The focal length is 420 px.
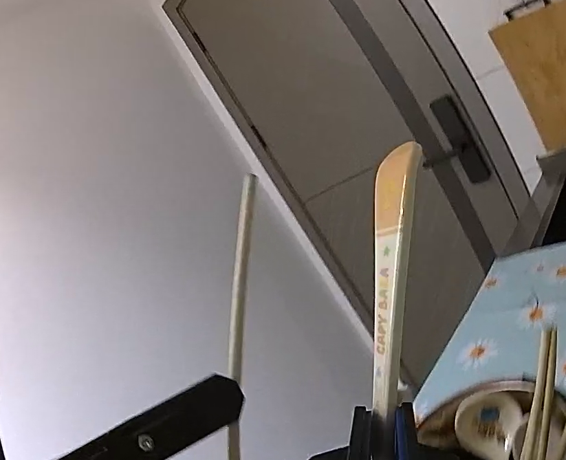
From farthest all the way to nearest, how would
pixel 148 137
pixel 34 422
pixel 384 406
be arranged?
1. pixel 148 137
2. pixel 34 422
3. pixel 384 406

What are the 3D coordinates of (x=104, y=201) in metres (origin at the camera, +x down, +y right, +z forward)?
(-0.120, -0.624, 1.379)

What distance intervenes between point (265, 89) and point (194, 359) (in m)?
1.010

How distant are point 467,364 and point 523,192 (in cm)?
80.3

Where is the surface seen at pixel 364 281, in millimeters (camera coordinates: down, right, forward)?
(212, 335, 1715)

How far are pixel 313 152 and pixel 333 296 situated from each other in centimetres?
64.6

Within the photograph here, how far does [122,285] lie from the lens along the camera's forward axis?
4.386 feet

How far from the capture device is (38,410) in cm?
105.4

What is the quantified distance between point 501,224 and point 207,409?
126.2 cm

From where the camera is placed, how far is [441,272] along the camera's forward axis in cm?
143.9

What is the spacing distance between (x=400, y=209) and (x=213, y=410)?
94 millimetres

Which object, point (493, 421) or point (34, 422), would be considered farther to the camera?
point (34, 422)

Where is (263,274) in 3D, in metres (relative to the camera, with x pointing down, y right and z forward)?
(0.171, -0.079, 1.666)

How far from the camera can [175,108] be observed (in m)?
1.629

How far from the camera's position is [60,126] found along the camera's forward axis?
52.91 inches

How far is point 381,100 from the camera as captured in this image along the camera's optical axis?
127.4 cm

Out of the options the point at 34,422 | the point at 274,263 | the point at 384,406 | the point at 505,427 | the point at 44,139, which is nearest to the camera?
the point at 384,406

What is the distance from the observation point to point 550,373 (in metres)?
0.172

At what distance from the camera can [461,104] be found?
43.14 inches

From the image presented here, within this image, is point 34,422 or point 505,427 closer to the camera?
point 505,427

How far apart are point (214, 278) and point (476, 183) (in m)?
0.962

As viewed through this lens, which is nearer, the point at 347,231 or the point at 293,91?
the point at 293,91

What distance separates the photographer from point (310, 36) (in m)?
1.321
